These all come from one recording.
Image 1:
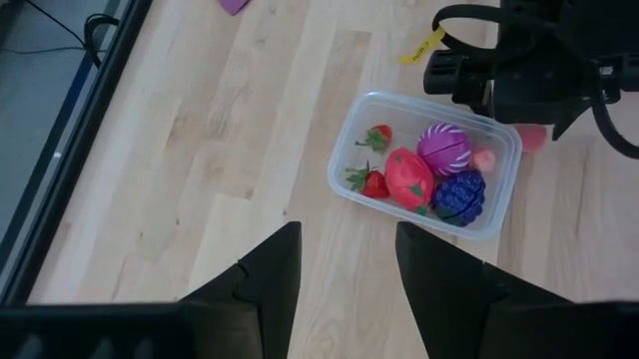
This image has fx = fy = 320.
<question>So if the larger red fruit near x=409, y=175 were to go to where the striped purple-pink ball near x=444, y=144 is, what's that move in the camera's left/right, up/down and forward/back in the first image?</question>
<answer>right 3.6 cm, up 3.1 cm, forward 0.4 cm</answer>
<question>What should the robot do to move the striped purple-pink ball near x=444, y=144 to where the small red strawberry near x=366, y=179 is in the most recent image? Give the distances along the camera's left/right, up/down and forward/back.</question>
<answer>left 7.4 cm, down 3.6 cm, forward 3.0 cm</answer>
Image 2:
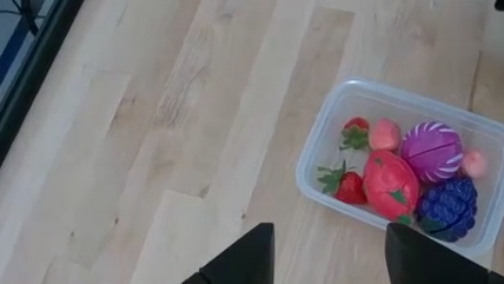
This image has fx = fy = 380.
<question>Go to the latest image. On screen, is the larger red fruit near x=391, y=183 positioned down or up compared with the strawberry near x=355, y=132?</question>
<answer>down</answer>
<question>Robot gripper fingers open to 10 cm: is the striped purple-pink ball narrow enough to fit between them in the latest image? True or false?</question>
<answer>true</answer>
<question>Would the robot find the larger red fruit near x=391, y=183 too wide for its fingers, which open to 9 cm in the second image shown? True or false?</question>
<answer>false</answer>
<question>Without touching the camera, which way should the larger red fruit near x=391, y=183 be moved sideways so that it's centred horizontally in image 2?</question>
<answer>left</answer>
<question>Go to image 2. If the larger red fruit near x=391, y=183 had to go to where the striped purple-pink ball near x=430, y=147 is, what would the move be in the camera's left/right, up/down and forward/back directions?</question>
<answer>right 3.6 cm, up 3.0 cm, forward 0.8 cm</answer>
